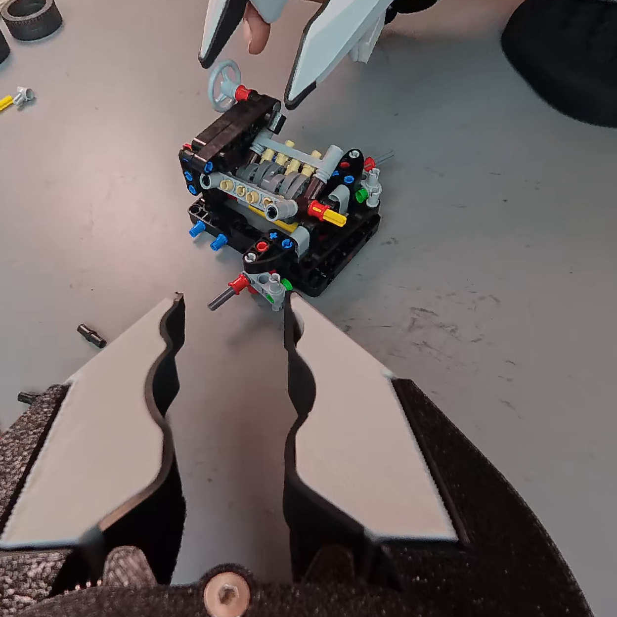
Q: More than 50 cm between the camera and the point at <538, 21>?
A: no
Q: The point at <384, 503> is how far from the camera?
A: 6.8 cm
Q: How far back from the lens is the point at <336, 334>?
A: 11.4 cm
